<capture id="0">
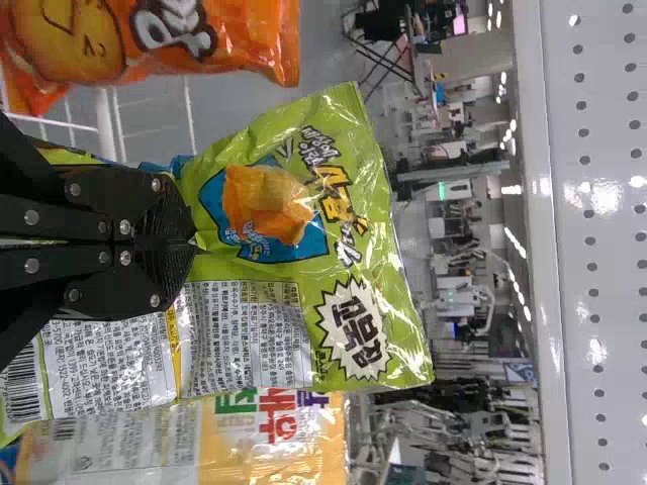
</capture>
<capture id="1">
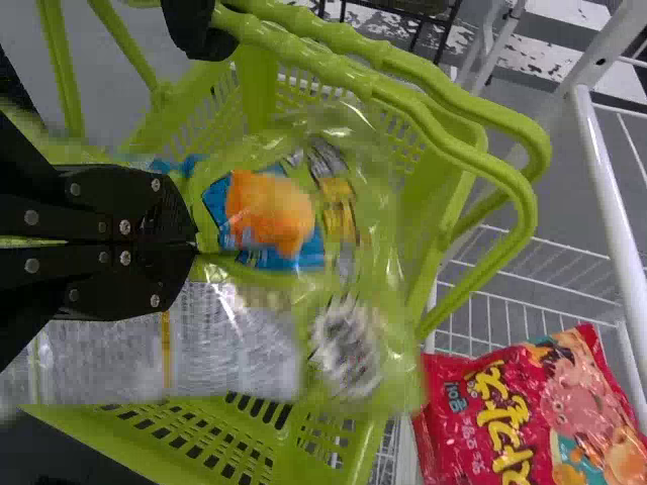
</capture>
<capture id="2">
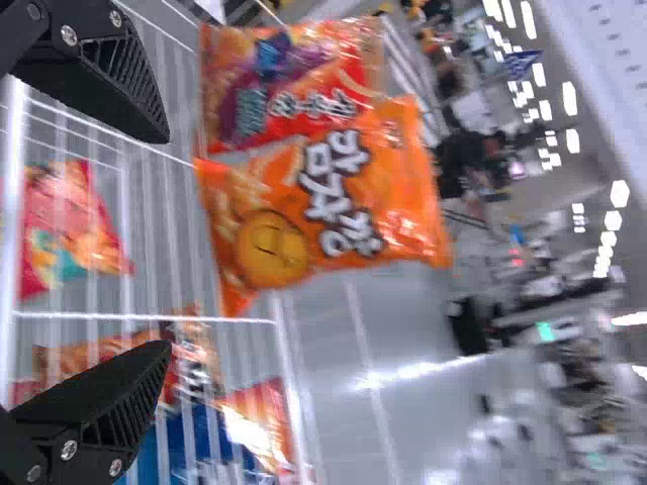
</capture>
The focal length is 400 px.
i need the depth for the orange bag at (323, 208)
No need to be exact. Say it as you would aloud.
three hundred forty-six millimetres

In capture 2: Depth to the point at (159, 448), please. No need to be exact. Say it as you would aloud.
three hundred sixty-eight millimetres

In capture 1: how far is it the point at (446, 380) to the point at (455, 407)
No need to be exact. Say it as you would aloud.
twenty-seven millimetres

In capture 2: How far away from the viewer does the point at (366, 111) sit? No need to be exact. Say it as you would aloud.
three hundred eighty-four millimetres

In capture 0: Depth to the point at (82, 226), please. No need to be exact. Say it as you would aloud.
one hundred eleven millimetres

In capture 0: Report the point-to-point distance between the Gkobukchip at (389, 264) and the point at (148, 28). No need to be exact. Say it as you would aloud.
two hundred seventeen millimetres

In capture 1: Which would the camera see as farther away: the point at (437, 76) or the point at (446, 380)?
the point at (446, 380)

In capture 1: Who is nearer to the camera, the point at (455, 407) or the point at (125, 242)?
the point at (125, 242)

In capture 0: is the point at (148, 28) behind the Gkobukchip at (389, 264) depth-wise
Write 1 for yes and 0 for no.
1

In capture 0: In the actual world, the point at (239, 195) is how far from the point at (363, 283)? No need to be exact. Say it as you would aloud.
seventy-six millimetres

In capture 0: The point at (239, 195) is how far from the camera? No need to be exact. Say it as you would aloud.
one hundred ninety-nine millimetres

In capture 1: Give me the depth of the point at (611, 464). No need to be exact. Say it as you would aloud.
three hundred fifty-seven millimetres

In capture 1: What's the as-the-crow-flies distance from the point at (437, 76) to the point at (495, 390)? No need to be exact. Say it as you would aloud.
three hundred sixteen millimetres

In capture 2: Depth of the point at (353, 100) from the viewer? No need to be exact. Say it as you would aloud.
four hundred thirteen millimetres

